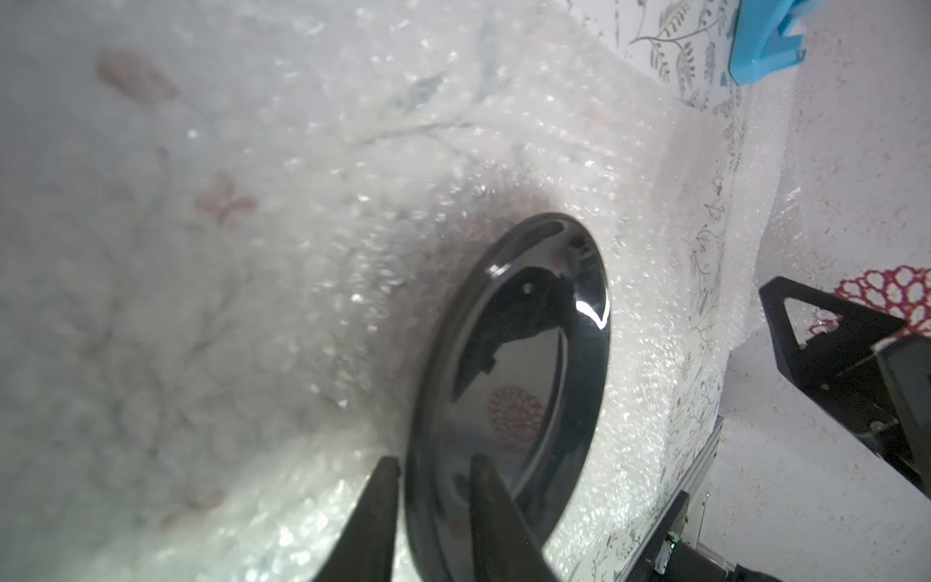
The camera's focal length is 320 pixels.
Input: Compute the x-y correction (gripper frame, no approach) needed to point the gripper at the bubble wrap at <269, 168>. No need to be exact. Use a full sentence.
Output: The sideways and vertical offset from the gripper's axis to the bubble wrap at <269, 168> is 43 millimetres left and 77 millimetres up.
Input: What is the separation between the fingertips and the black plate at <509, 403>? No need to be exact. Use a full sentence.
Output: The Euclidean distance from the gripper fingertips to the black plate is 55 millimetres.
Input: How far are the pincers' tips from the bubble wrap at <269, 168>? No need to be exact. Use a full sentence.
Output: The distance from the fingertips to the bubble wrap at <269, 168> is 90 millimetres.
